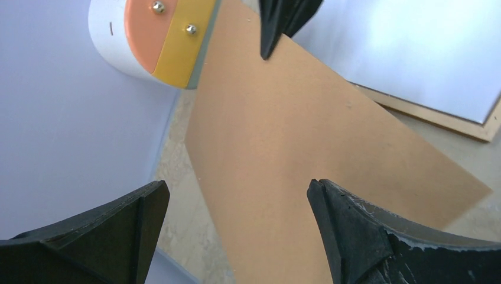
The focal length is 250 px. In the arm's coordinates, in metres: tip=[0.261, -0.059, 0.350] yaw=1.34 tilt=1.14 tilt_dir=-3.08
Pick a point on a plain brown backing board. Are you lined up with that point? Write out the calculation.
Plain brown backing board: at (286, 128)
Going straight down, the gripper lands at: (305, 192)
Error right in the picture ≈ -0.018 m
Error up in the picture ≈ 0.065 m
Picture right, in the arm's axes = (cos(yaw), sin(yaw)) = (cos(1.34), sin(1.34)) = (0.229, 0.973)
Picture up, in the arm's axes = (-sin(yaw), cos(yaw)) = (-0.973, 0.229)
Move = error right * picture right + error up * picture up = -0.018 * (0.229, 0.973) + 0.065 * (-0.973, 0.229) = (-0.067, -0.003) m
Target = tip + move = (0.261, -0.059) + (-0.067, -0.003) = (0.194, -0.062) m
Length of the move = sqrt((-0.067)^2 + (-0.003)^2) = 0.067 m
Lined up (within 0.02 m)? 0.067 >= 0.02, so no
